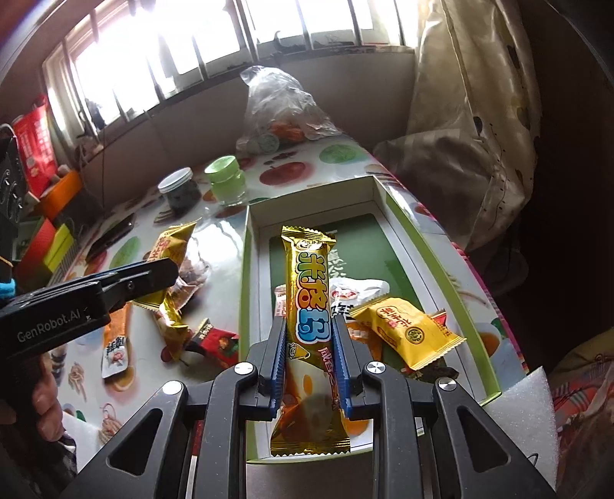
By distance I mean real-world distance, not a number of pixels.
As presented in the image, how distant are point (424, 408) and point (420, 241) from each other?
0.140 m

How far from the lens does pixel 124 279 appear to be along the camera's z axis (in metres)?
0.099

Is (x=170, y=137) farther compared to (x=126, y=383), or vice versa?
(x=170, y=137)

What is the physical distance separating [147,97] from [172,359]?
0.687 m

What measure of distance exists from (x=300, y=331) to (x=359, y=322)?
7.1 centimetres

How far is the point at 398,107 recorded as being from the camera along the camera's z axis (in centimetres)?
52.9

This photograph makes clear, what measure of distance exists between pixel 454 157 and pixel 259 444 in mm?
602

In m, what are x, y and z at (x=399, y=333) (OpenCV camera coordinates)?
(0.052, 0.040, 0.120)

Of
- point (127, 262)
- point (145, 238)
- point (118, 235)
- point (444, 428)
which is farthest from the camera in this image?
point (118, 235)

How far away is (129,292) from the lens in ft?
0.336

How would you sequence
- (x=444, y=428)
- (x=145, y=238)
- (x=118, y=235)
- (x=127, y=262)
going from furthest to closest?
(x=118, y=235), (x=145, y=238), (x=127, y=262), (x=444, y=428)

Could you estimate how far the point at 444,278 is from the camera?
0.471 ft

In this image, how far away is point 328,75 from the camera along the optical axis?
470 millimetres

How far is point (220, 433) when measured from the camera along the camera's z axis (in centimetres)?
4.7

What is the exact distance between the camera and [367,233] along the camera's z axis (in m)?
0.233

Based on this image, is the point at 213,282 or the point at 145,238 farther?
the point at 145,238

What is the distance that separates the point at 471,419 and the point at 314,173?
0.363 meters

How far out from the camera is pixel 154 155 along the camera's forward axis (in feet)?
1.736

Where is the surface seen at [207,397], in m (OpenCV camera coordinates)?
(-0.033, 0.045, 0.064)

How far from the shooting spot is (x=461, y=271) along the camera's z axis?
0.181 metres

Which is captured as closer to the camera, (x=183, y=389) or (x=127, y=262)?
(x=183, y=389)

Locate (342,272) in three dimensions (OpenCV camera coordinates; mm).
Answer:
(32, 10, 208)

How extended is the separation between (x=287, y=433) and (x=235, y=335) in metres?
0.117
